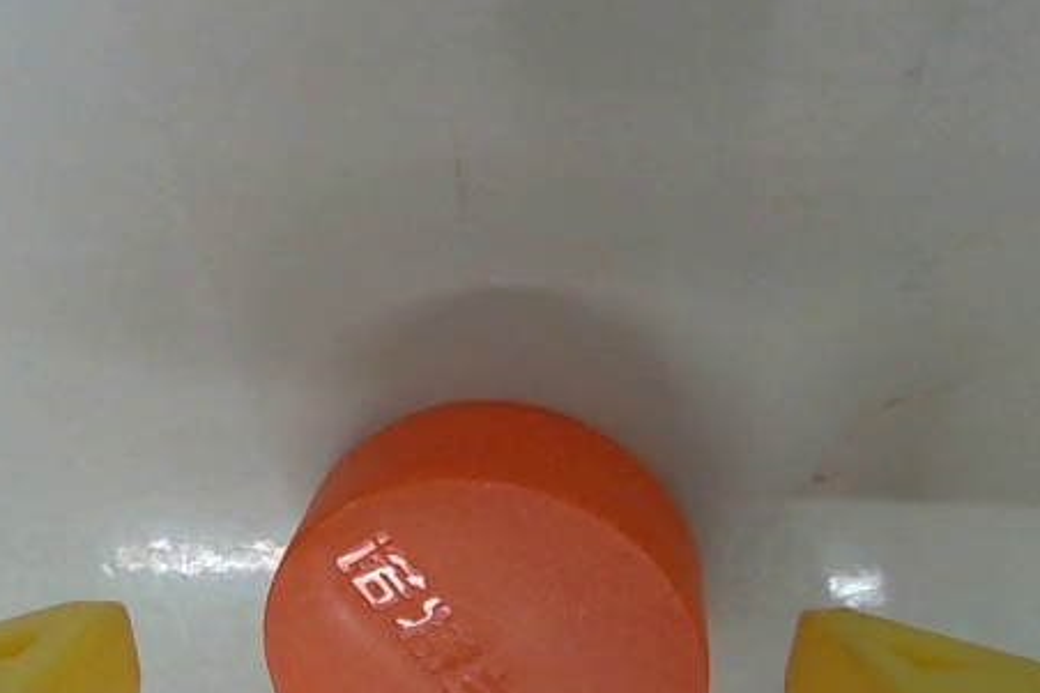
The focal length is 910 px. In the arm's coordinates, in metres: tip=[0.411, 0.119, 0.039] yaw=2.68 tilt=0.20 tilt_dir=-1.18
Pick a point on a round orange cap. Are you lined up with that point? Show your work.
Round orange cap: pixel (486, 645)
Going straight down, the gripper lands at: (468, 619)
Error right in the picture ≈ 0.002 m
Error up in the picture ≈ -0.004 m
Picture right, in the arm's axes = (cos(yaw), sin(yaw)) = (cos(2.68), sin(2.68)) = (-0.895, 0.445)
Picture up, in the arm's axes = (-sin(yaw), cos(yaw)) = (-0.445, -0.895)
Move = error right · picture right + error up · picture up = 0.002 · (-0.895, 0.445) + (-0.004) · (-0.445, -0.895) = (0.000, 0.004) m
Target = tip + move = (0.411, 0.119) + (0.000, 0.004) = (0.411, 0.123) m
Distance to move = √(0.000² + 0.004²) = 0.004 m
Lined up (within 0.02 m)? 0.004 < 0.02, so yes
